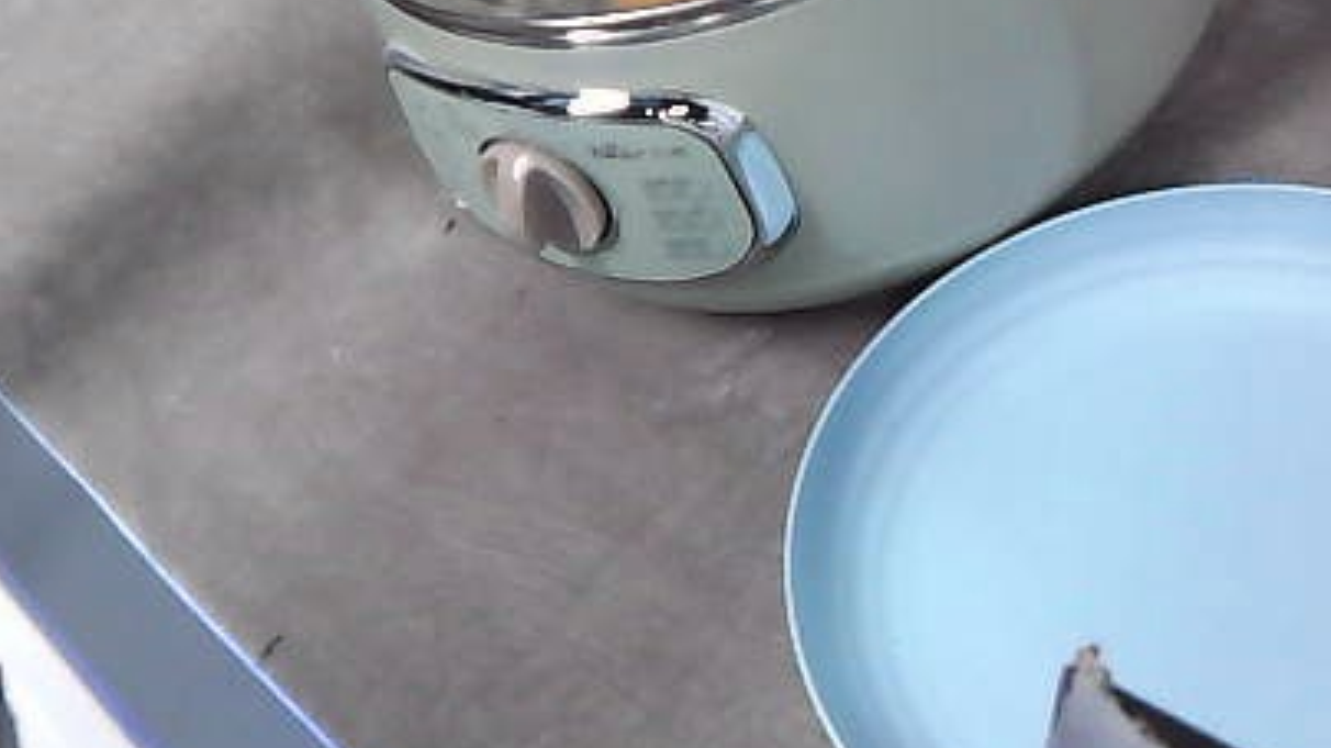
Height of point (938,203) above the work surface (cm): 5
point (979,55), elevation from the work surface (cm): 9
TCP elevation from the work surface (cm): 25
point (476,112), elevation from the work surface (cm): 11
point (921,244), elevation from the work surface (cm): 4
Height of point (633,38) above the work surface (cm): 13
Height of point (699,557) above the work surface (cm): 0
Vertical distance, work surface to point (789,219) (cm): 7
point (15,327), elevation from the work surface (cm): 0
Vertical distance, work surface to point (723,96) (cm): 11
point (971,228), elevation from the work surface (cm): 4
